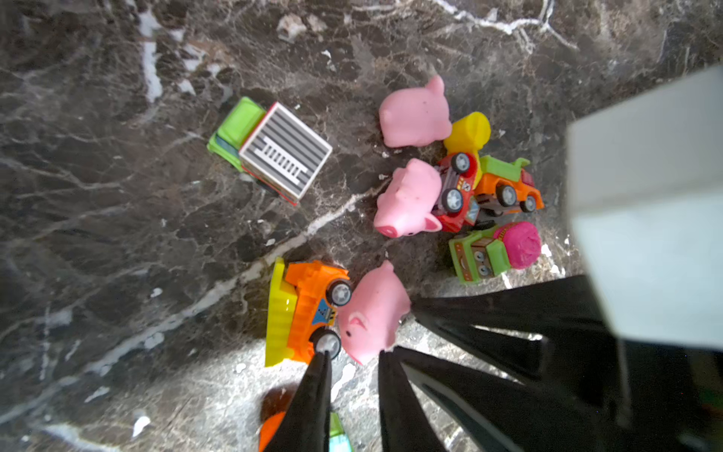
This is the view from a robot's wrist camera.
How far do I need to slide sideways to line up with the orange dump truck at (301, 309)?
Options: right by 2.5 cm | left by 2.5 cm
Answer:
left by 2.5 cm
Compute the distance along the gripper's forward axis from the finger tips to the orange dump truck at (301, 309).
Options: 2.4 cm | 4.0 cm
Answer:
2.4 cm
What's the left-right and up-down distance between where the gripper is pointing and the grey striped box at (274, 148)?
Options: left by 3.2 cm, then down by 6.6 cm | left by 3.2 cm, then up by 6.6 cm | right by 3.2 cm, then up by 6.6 cm | right by 3.2 cm, then down by 6.6 cm
Answer:
left by 3.2 cm, then up by 6.6 cm
Determine the left-right offset of the pink pig at (372, 313) from the fingertips.
Answer:
right by 0.9 cm
How far ahead of your fingertips is the pink pig at (372, 313), counting only the way the gripper faces?
Options: 2.3 cm | 3.3 cm
Answer:
3.3 cm
